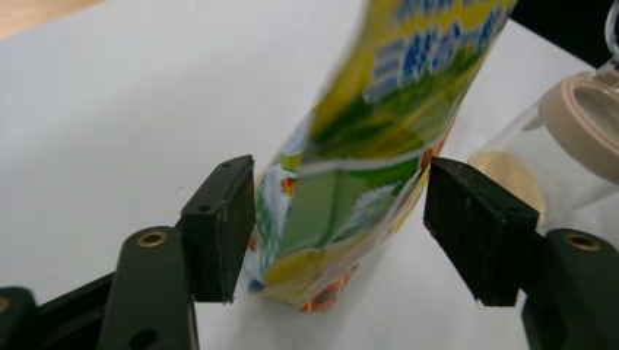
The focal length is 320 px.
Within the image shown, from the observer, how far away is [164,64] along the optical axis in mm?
239

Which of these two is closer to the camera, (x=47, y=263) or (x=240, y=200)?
(x=240, y=200)

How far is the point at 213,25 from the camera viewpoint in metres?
0.278

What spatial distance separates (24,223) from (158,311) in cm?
15.8

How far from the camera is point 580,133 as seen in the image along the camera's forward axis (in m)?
0.188

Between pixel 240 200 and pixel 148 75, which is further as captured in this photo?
pixel 148 75

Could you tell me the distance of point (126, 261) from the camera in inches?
2.45

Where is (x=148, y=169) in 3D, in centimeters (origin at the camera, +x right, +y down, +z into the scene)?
(-9.7, -0.3, 19.1)

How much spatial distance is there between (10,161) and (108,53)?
0.334 feet

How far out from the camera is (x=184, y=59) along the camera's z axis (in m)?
0.248

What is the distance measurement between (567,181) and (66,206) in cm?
30.0

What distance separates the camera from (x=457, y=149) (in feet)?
0.934

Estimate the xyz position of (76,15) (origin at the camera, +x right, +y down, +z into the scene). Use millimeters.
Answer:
(-178, -122, 240)

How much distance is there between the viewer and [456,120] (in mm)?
306

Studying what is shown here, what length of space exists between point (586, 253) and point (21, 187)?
0.758ft

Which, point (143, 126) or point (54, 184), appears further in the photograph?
point (143, 126)

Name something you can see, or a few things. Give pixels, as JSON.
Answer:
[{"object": "pouch", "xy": [365, 146]}]

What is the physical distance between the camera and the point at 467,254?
81 mm
